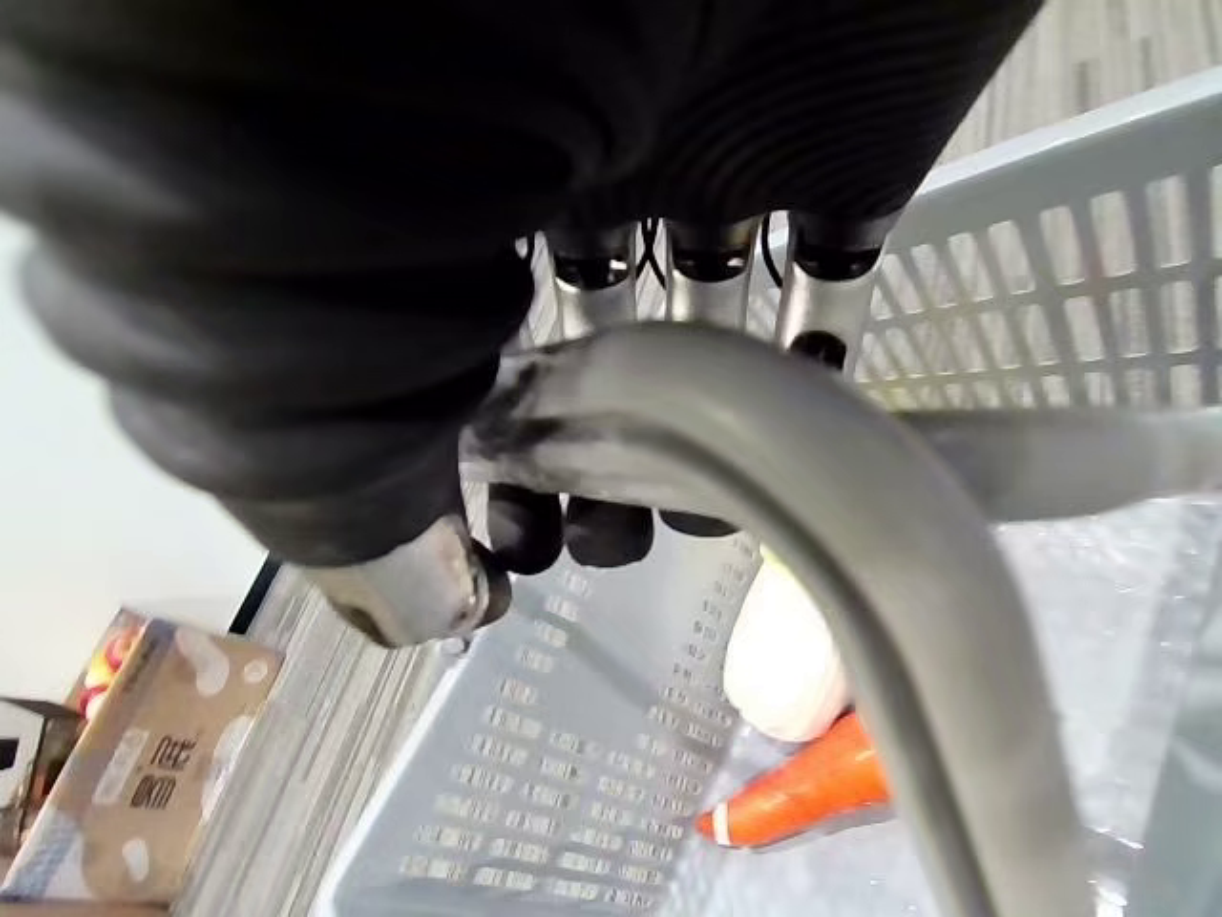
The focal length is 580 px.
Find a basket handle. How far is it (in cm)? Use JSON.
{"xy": [804, 461], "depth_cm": 6.7}
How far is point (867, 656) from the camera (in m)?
0.070
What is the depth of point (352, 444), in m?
0.062
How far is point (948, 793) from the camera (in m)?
0.071
